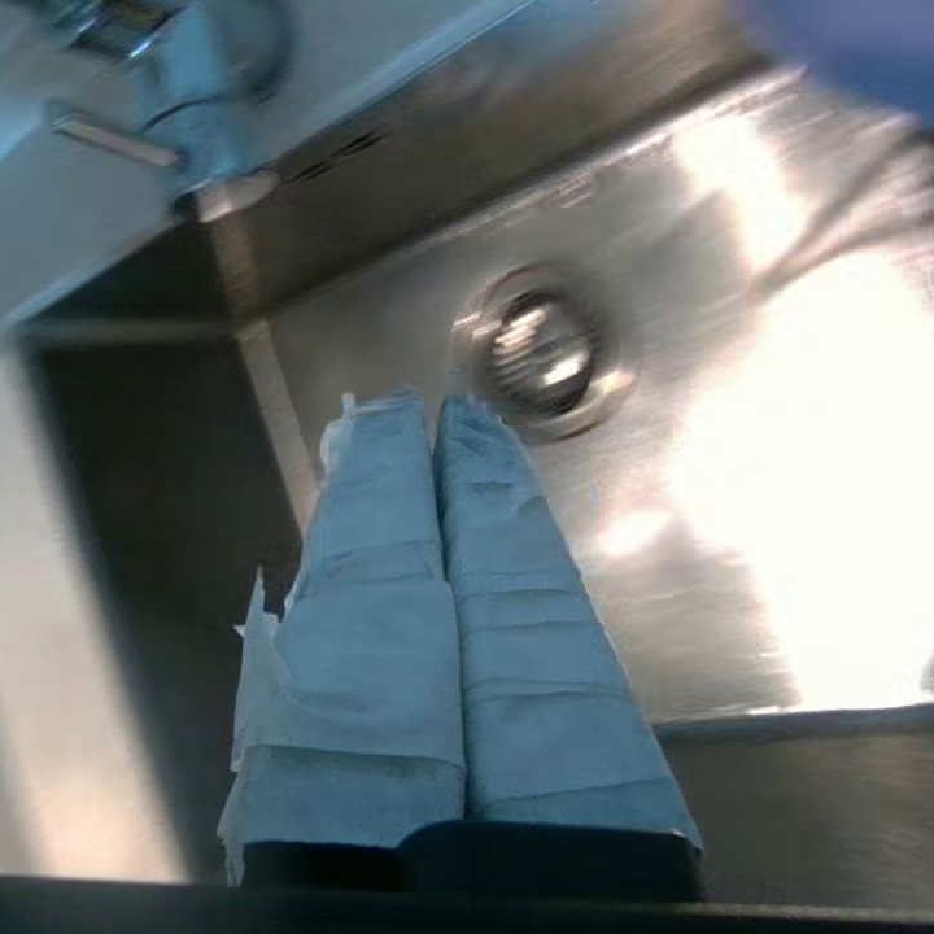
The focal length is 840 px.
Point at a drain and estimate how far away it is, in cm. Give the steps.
Pixel: (551, 354)
Endpoints: (498, 283), (600, 419)
Size in the image = sqrt((600 - 498)**2 + (419 - 283)**2) = 170 px
Actual size ~ 11.7 cm
Distance from the camera = focal length * actual size / size in the image = 840 * 11.7 / 170 = 57.8 cm
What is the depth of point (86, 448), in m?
0.57
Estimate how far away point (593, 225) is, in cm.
53.8
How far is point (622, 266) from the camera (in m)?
0.53
